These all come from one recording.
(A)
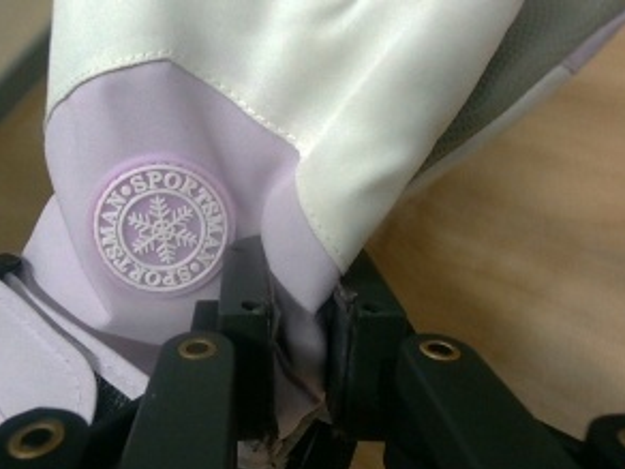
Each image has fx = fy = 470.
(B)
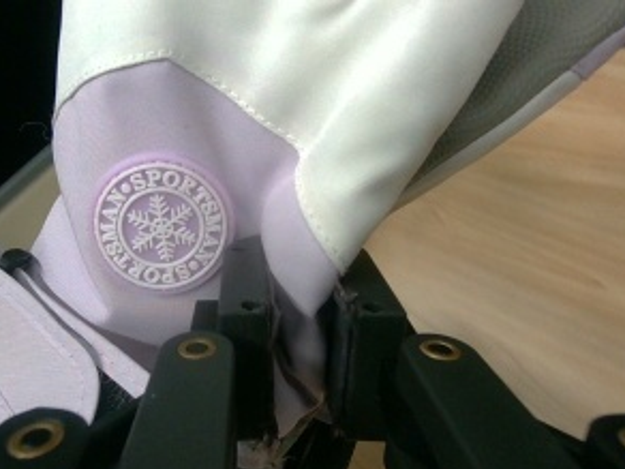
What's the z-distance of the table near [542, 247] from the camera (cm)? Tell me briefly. Close to 27.0 cm.
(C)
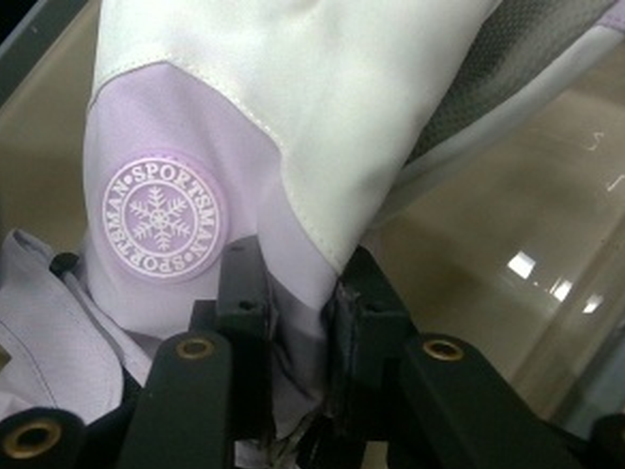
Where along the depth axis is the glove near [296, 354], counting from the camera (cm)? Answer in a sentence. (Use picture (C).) That's 8.8 cm.
